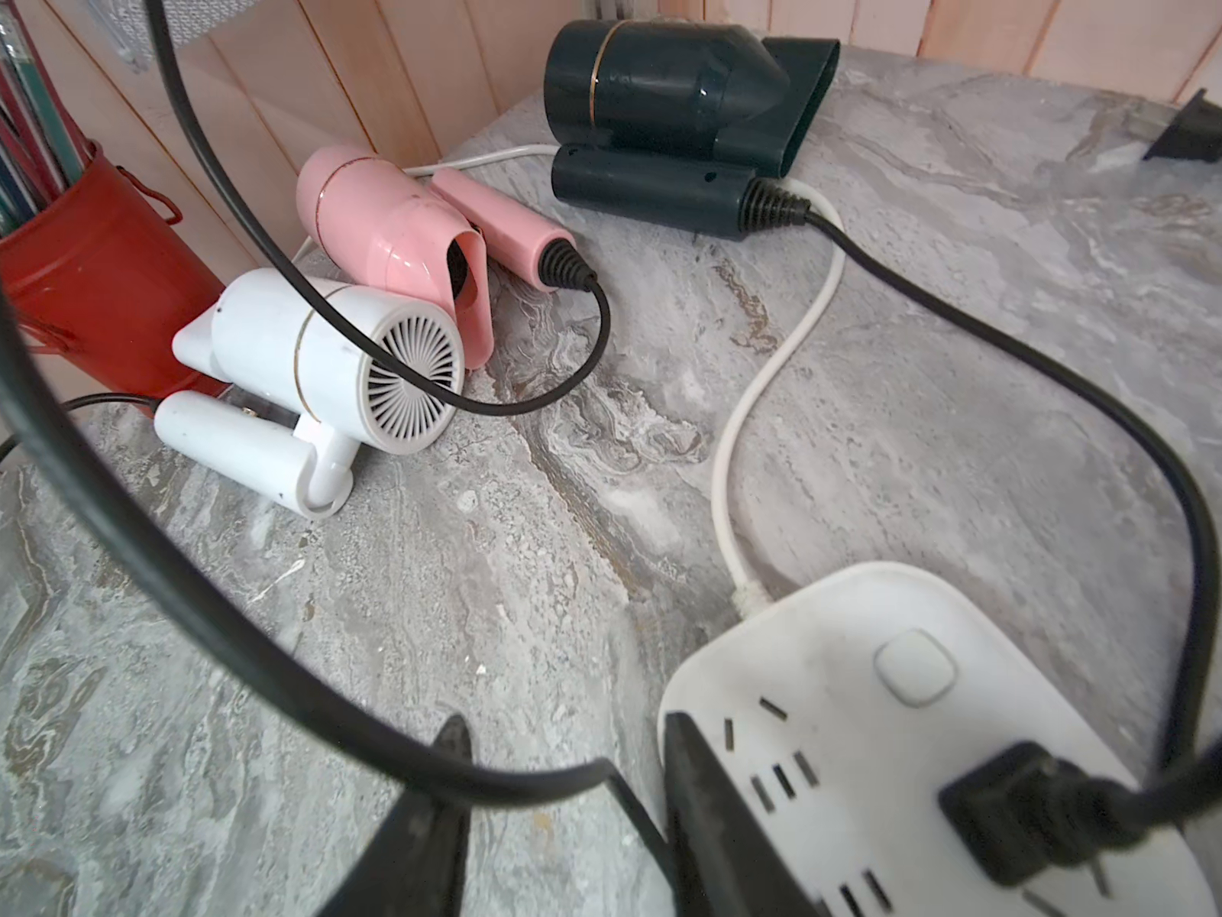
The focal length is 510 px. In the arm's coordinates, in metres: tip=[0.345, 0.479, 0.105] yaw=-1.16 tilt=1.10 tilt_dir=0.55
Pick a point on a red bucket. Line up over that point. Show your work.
Red bucket: pixel (105, 278)
Where the gripper would land: (641, 785)
Offset right in the picture ≈ -0.243 m
Offset up in the picture ≈ 0.198 m
Picture right, in the arm's axes = (cos(yaw), sin(yaw)) = (cos(-1.16), sin(-1.16)) = (0.399, -0.917)
Picture up, in the arm's axes = (-sin(yaw), cos(yaw)) = (0.917, 0.399)
Move = offset right * picture right + offset up * picture up = -0.243 * (0.399, -0.917) + 0.198 * (0.917, 0.399) = (0.085, 0.302) m
New position = tip + move = (0.345, 0.479) + (0.085, 0.302) = (0.430, 0.781) m
Distance to move = sqrt(0.085^2 + 0.302^2) = 0.314 m
Lined up before the move (within 0.02 m)? 0.314 >= 0.02, so no
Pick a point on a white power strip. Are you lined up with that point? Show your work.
White power strip: pixel (868, 689)
Where the gripper would land: (641, 785)
Offset right in the picture ≈ 0.066 m
Offset up in the picture ≈ 0.018 m
Picture right, in the arm's axes = (cos(yaw), sin(yaw)) = (cos(-1.16), sin(-1.16)) = (0.399, -0.917)
Picture up, in the arm's axes = (-sin(yaw), cos(yaw)) = (0.917, 0.399)
Move = offset right * picture right + offset up * picture up = 0.066 * (0.399, -0.917) + 0.018 * (0.917, 0.399) = (0.043, -0.053) m
New position = tip + move = (0.345, 0.479) + (0.043, -0.053) = (0.388, 0.426) m
Distance to move = sqrt(0.043^2 + (-0.053)^2) = 0.068 m
Lined up (within 0.02 m)? 0.068 >= 0.02, so no
